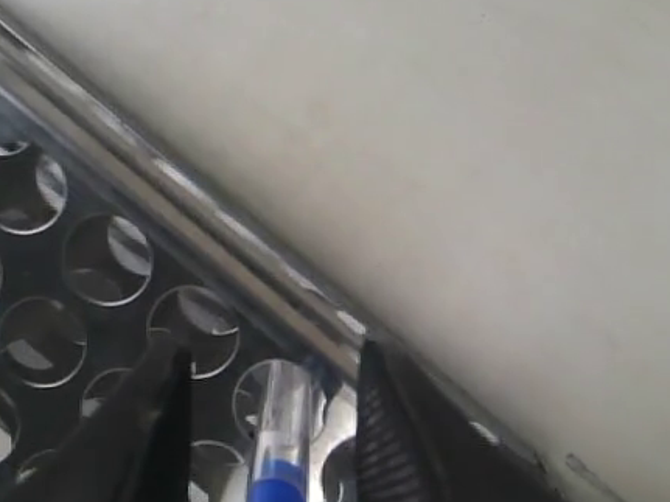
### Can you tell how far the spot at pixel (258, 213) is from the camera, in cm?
26.0

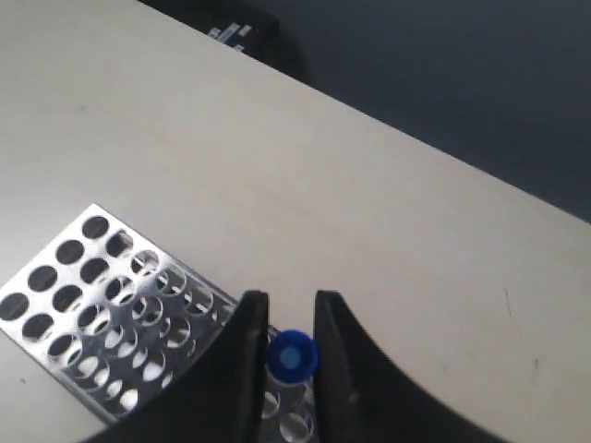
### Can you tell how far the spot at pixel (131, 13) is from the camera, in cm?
64.2

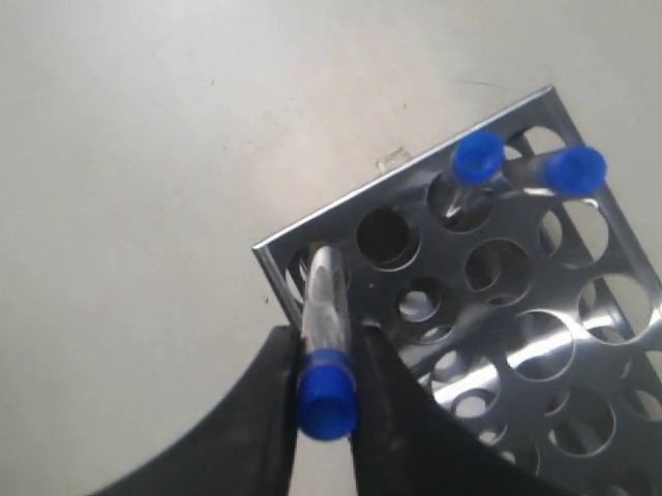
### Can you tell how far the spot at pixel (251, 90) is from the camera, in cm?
25.6

